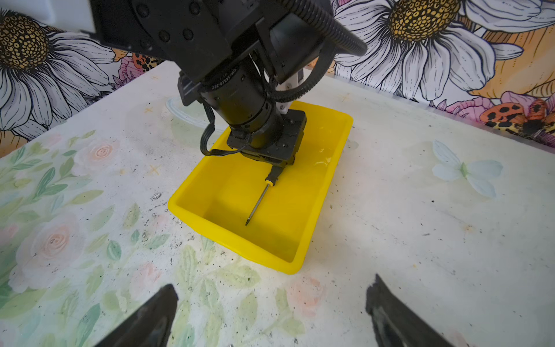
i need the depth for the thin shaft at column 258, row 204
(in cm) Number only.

31.1

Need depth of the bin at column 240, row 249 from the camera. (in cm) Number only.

21.0

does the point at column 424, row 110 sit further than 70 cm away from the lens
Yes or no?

no

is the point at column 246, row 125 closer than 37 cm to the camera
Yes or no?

yes

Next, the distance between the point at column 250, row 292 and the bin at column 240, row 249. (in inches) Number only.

3.1

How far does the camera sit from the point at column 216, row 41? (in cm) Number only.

12.1

